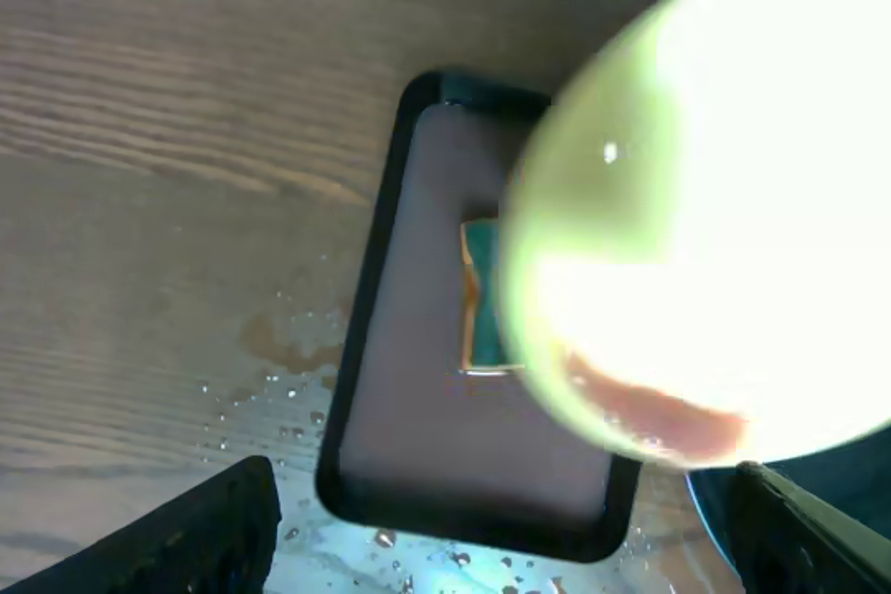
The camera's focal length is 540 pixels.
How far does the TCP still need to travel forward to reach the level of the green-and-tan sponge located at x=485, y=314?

0.22 m along the approach axis.

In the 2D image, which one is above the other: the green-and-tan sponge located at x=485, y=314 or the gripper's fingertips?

The green-and-tan sponge located at x=485, y=314 appears above the gripper's fingertips in the 2D image.

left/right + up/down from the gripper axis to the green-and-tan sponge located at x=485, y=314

It's 0.01 m left and 0.08 m down in the gripper's frame.

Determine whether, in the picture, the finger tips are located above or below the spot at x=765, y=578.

The finger tips appear above the spot at x=765, y=578 in the picture.

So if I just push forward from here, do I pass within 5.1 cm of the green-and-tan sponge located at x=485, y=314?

nope

